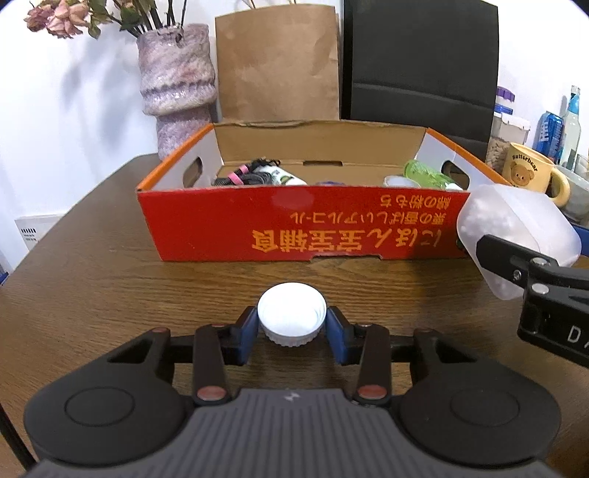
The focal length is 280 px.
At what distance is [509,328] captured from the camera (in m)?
0.158

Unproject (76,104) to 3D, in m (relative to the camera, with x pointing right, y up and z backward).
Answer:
(-0.532, 0.348, -0.448)

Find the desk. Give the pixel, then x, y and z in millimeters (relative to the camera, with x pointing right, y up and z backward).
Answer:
(92, 279), at (-189, -32, -208)

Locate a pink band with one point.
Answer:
(235, 178)

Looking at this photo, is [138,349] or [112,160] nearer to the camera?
[138,349]

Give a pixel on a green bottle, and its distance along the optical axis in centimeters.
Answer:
(427, 175), 29.9 centimeters

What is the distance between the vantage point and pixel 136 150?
20.90 inches

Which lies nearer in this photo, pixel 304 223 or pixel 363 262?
pixel 304 223

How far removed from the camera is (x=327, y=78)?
14.92 inches

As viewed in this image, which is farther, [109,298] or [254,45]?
[254,45]

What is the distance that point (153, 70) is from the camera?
1.053 feet

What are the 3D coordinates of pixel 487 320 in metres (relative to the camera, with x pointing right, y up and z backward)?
(0.149, -0.058, -0.167)

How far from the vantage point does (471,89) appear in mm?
319

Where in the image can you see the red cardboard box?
[295, 228]

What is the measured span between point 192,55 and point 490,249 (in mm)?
449

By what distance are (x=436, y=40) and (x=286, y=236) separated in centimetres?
38.2

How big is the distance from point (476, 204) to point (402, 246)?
0.282 feet

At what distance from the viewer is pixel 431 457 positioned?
0.036m

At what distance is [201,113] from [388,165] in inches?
12.61

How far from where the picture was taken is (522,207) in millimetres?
109

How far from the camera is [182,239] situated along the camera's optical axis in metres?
0.210

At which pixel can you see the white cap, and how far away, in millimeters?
[292,317], 144 millimeters
